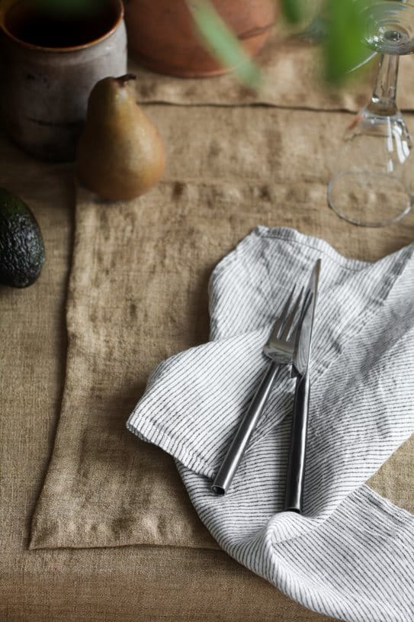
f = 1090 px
### What does the knife handle at <298, 446> measure across (inches)?
0.4 inches

### Is the breadth of the green pear smaller than 2 inches? True or false?
false

### The green pear is how far from the camera (inches)?
36.0 inches

### Report the depth value at the stainless steel knife. Use inches.
30.7 inches

### Estimate the true distance between the knife handle at <298, 446> and the wine glass stem at <385, 87>. Use inches.
13.0 inches

### Estimate, in the real 3D scene, the distance from the stainless steel knife at <300, 397> to the green pear at <119, 144>. Use inches.
11.0 inches

### What's the depth of the wine glass stem at <385, 87> in this frame (inches)?
35.8 inches

